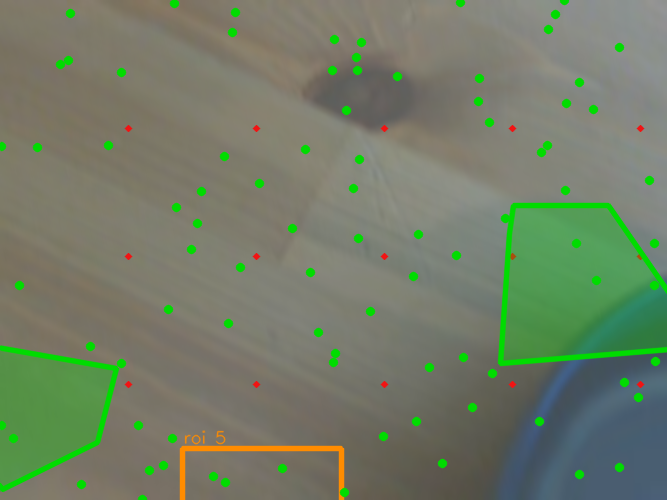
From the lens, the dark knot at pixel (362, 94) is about 189 millimetres away.
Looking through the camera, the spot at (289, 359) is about 172 millimetres away.
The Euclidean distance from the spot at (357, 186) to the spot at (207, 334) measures 59 millimetres.
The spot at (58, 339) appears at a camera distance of 171 millimetres.
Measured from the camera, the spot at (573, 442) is 165 millimetres away.
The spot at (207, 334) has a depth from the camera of 173 millimetres.
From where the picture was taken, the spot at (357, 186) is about 183 millimetres away.
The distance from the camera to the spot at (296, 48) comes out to 191 millimetres.
